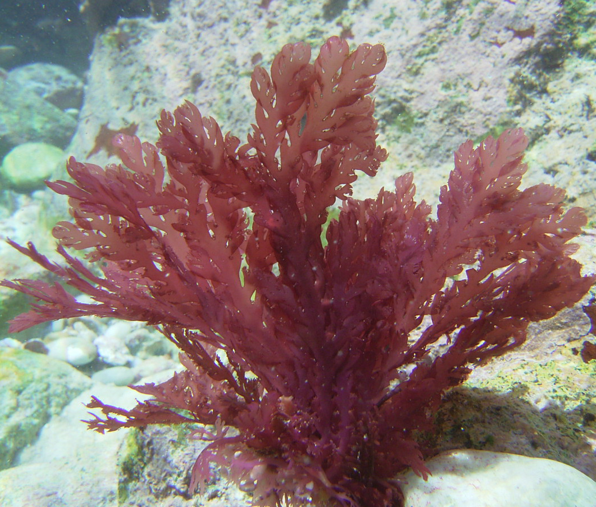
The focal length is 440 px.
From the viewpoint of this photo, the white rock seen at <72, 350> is 15.4 in away.
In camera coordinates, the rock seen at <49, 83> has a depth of 28.5 in.
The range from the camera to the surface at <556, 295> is 6.5 in.
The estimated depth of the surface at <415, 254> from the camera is 6.5 in.
